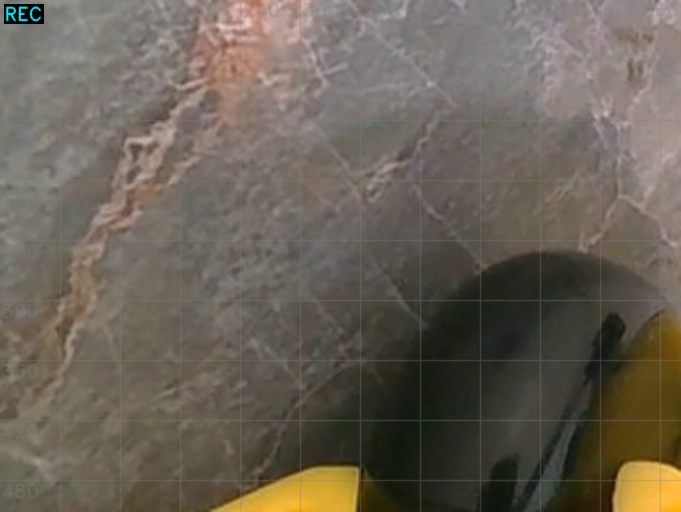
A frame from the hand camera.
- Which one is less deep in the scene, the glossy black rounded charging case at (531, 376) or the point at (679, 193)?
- It's the glossy black rounded charging case at (531, 376).
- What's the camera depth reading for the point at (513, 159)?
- 113 mm.
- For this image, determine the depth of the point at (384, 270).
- 103 mm or so.
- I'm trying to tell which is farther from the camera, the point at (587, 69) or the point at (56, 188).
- The point at (587, 69) is farther.
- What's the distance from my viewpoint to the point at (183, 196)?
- 87 mm or so.
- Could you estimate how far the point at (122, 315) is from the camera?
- 86 mm, roughly.
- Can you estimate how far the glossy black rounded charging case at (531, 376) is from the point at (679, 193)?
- It comes to 61 mm.
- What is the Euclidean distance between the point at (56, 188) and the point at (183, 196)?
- That's roughly 11 mm.
